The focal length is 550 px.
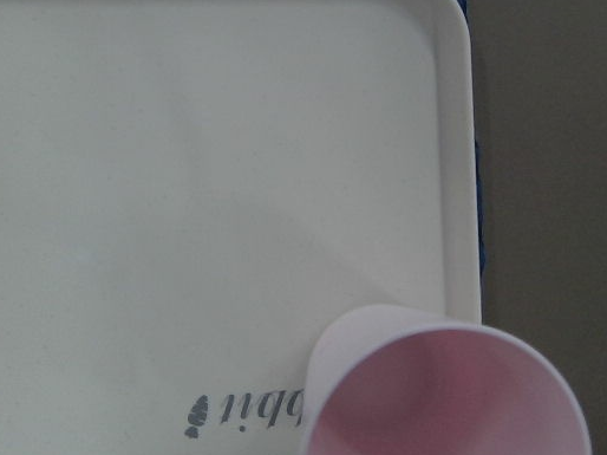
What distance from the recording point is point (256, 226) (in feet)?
0.720

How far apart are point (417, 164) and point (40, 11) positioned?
15.9 centimetres

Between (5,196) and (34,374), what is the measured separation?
6.9 cm

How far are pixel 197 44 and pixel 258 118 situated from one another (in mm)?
37

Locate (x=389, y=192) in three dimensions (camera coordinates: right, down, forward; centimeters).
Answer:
(3.5, -1.4, 22.3)

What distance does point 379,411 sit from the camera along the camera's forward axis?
22.5 centimetres

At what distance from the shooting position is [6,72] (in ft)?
0.685

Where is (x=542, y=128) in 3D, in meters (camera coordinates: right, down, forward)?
(0.101, -0.042, 0.230)

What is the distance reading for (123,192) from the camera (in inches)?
8.44

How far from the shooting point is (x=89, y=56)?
21.1 cm

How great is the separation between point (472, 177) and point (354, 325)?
75 millimetres

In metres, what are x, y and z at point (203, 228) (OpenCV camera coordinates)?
(-0.039, 0.000, 0.218)

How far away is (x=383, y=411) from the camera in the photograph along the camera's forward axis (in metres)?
0.225

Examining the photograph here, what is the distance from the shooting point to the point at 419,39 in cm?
22.2

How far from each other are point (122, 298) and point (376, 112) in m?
0.125

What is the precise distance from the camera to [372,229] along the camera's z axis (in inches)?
8.79

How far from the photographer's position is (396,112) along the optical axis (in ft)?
0.730
